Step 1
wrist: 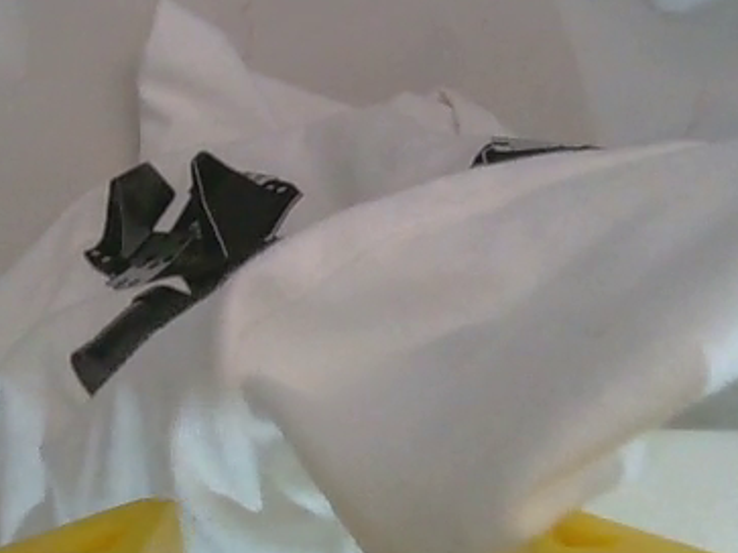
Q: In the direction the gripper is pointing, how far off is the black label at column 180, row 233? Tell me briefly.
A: About 7.4 inches, forward only.
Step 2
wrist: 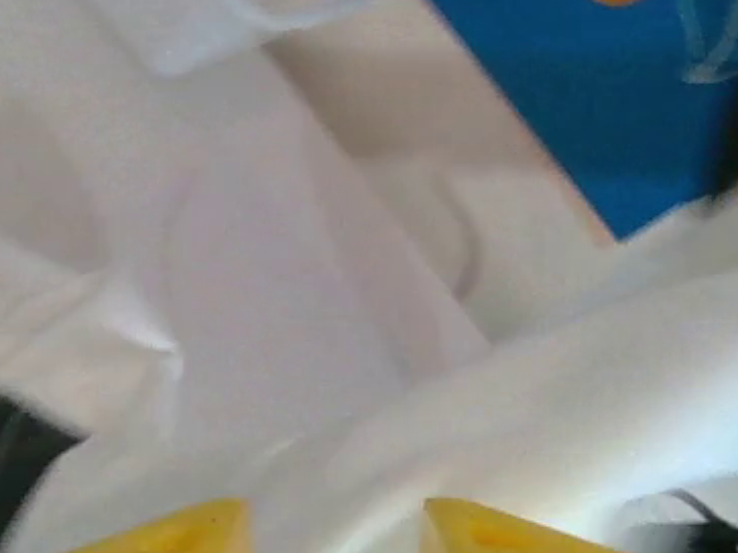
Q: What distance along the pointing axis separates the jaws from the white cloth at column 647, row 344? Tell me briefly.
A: 1.2 inches from the fingertips.
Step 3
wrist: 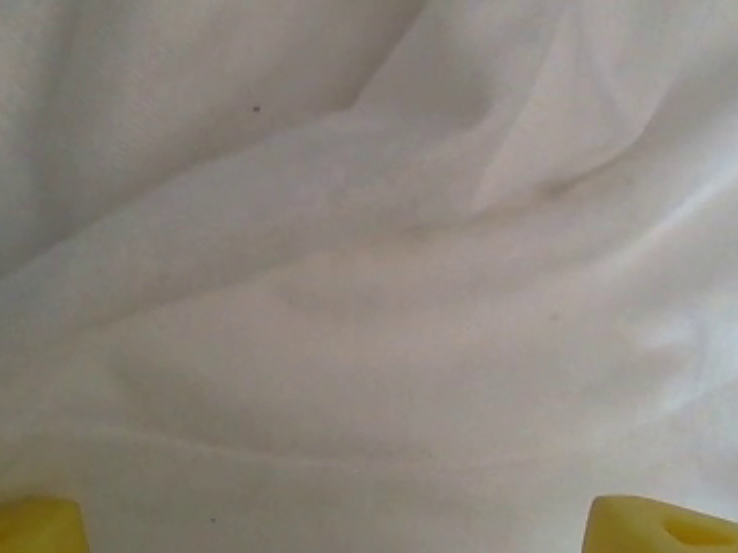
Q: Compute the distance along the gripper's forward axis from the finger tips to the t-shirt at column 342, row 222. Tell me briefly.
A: The t-shirt at column 342, row 222 is 1.5 inches ahead.
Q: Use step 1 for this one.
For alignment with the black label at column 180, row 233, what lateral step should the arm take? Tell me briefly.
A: Approximately 2.1 inches to the left.
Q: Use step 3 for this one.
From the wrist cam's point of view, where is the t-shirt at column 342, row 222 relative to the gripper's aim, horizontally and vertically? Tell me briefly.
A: Jog 0.0 inches to the right and 0.9 inches up.
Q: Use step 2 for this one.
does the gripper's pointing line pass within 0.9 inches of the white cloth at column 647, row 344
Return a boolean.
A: False
